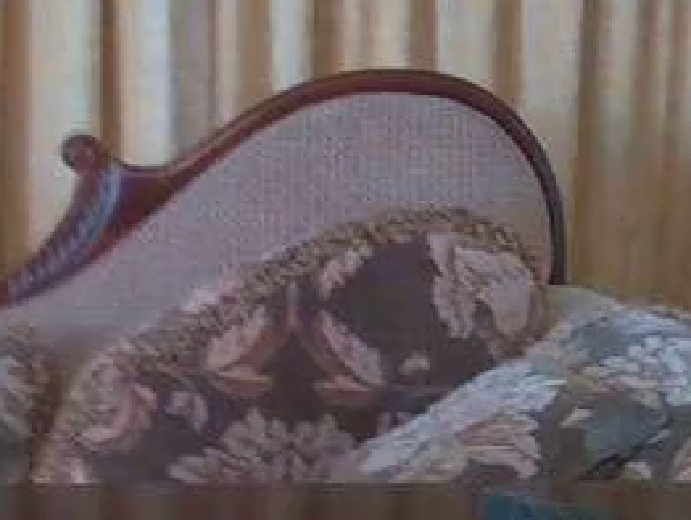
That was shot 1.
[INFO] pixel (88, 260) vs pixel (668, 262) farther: pixel (668, 262)
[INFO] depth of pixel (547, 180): 181 cm
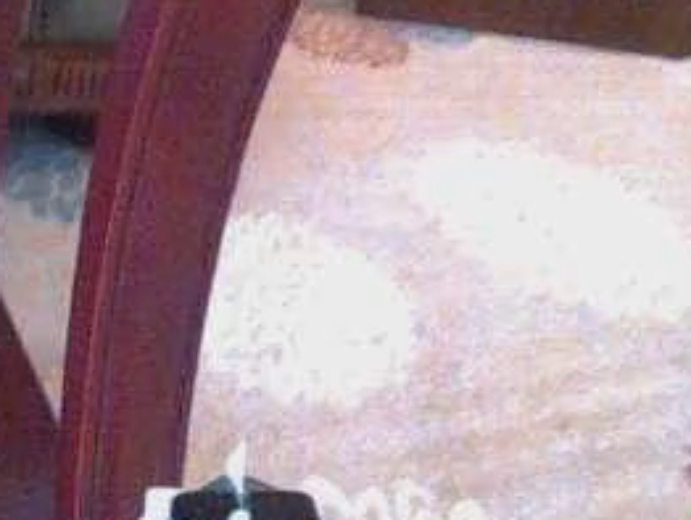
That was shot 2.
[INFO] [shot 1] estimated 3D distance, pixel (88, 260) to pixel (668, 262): 139 cm
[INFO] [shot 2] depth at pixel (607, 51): 229 cm
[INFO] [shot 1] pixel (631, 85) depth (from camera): 241 cm
